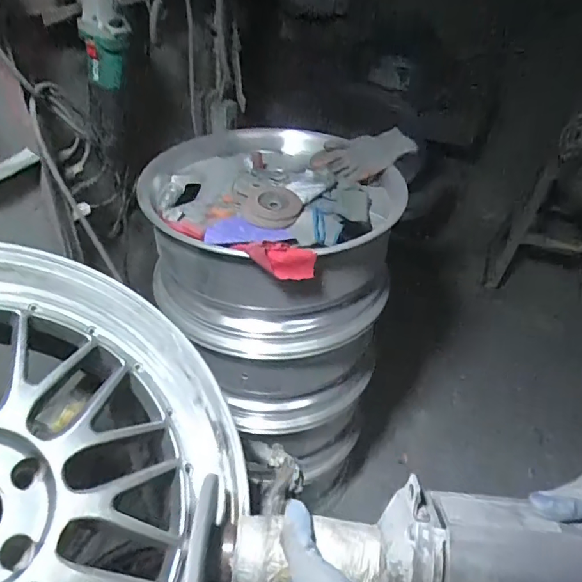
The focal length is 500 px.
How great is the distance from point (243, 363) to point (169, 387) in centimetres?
34.2

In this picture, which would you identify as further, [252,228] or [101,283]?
[252,228]

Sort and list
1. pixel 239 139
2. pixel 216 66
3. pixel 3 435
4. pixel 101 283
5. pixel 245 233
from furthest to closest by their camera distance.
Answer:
1. pixel 216 66
2. pixel 239 139
3. pixel 245 233
4. pixel 101 283
5. pixel 3 435

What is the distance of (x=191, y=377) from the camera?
1.912 ft

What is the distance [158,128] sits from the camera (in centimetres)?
108.2

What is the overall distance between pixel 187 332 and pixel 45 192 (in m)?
0.333

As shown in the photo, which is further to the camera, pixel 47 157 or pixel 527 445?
pixel 527 445

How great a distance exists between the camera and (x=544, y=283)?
5.850 ft

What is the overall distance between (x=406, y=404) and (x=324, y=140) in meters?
0.841

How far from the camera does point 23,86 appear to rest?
0.728 metres

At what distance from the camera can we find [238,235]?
2.615 feet

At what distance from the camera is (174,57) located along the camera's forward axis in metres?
1.058

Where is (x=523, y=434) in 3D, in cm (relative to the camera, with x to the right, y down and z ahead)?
(68.2, 42.1, 147.3)

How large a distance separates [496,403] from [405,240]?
643mm

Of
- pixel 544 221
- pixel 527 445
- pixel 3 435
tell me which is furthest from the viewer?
pixel 544 221

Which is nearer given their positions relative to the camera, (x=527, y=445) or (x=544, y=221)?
(x=527, y=445)

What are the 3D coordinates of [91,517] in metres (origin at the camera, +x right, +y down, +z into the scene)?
(-0.187, 0.213, 0.471)

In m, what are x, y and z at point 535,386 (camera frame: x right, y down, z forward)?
(0.743, 0.291, 1.525)

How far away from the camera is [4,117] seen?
0.734m

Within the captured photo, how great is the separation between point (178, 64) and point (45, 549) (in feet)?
3.141

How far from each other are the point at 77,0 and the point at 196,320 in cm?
55.3

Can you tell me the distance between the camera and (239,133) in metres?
1.081

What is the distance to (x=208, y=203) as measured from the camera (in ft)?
2.890
